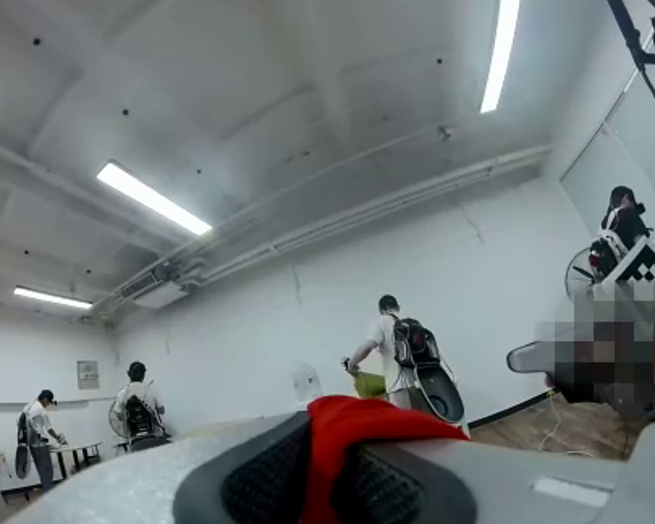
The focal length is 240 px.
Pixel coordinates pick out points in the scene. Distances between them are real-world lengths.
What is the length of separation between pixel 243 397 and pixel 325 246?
2.546 meters

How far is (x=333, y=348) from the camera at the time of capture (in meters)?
3.029

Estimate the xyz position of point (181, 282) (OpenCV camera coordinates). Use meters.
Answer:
(-2.241, 0.270, 3.391)

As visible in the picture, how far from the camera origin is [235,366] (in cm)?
329.0

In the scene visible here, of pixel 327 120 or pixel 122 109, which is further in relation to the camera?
pixel 327 120

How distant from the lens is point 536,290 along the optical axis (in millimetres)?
2645

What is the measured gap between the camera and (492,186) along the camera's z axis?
3.269m

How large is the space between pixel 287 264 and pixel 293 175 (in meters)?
1.319

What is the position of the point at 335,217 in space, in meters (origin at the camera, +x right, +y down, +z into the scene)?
(0.099, -0.542, 2.959)

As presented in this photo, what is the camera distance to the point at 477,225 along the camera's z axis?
3130 millimetres

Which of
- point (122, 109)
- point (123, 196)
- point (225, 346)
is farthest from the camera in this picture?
point (225, 346)

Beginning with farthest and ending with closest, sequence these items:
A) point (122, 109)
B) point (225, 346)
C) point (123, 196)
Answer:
point (225, 346), point (123, 196), point (122, 109)

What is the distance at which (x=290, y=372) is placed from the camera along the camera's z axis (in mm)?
2828

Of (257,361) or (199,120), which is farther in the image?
(257,361)

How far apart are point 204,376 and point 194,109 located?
3.691 metres

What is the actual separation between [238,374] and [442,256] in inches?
131.80

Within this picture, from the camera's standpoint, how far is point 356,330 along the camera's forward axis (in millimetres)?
3043

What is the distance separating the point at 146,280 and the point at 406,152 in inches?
173.28

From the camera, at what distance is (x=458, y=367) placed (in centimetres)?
260.0

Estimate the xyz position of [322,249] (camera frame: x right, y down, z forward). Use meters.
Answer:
(-0.070, -0.181, 3.572)

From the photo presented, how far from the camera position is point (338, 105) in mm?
2720

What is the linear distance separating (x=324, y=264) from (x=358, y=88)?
89.87 inches

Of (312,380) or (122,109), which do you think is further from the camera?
(312,380)
